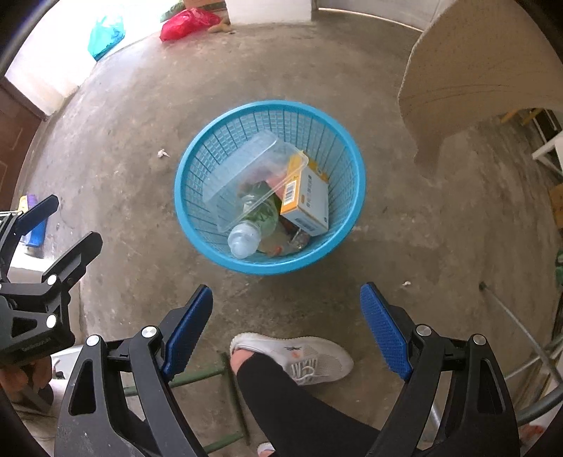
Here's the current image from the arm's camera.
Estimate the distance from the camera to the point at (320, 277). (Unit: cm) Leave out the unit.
43.8

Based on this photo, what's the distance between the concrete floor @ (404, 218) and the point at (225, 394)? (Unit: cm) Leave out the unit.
59.3

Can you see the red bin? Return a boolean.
False

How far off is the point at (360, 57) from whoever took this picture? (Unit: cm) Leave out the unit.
58.5

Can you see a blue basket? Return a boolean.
True

